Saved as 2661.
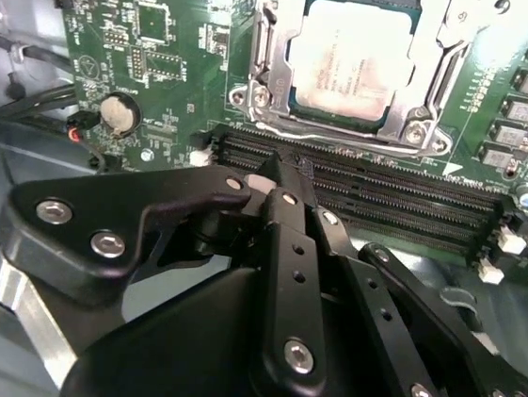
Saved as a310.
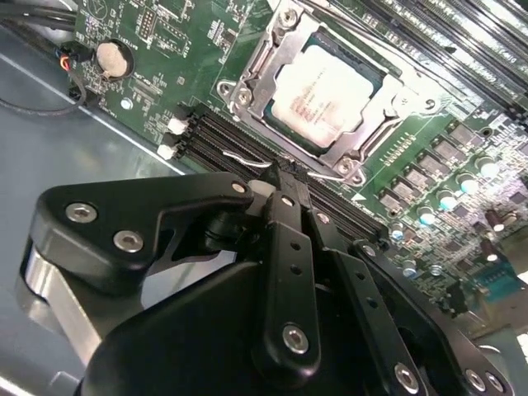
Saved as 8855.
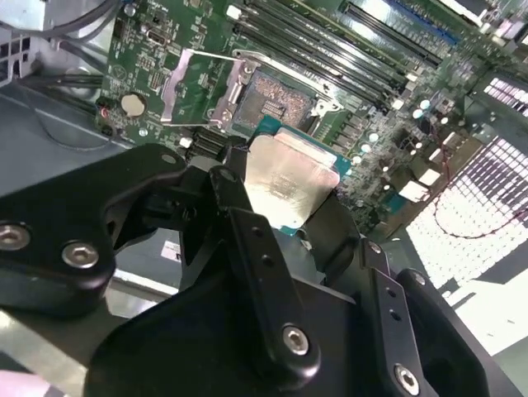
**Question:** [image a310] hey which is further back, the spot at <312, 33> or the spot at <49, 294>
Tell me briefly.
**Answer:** Farther: the spot at <312, 33>

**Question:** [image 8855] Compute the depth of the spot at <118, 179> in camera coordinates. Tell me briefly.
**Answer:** Somewhere near 0.083 metres.

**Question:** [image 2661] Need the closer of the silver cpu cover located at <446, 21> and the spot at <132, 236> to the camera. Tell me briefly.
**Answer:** The spot at <132, 236>.

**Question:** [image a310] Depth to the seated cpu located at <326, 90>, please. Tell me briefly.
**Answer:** Around 0.166 metres.

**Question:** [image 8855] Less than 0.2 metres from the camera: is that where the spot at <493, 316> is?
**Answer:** no

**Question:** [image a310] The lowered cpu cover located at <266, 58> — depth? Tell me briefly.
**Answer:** Estimated at 0.167 metres.

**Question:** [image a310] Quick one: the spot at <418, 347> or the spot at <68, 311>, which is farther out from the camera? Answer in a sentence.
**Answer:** The more distant is the spot at <418, 347>.

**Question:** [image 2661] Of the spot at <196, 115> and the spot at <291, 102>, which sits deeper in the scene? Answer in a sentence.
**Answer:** It would be the spot at <196, 115>.

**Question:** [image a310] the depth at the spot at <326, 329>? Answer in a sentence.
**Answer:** That's 0.078 metres.

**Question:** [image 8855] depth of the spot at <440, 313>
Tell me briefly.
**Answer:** Approximately 0.097 metres.

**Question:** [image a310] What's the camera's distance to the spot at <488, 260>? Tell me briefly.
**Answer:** Around 0.201 metres.

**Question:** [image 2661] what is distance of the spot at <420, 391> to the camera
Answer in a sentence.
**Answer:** Its depth is about 0.067 metres.

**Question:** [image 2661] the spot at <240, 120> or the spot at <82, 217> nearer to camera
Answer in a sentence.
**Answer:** The spot at <82, 217> is closer.

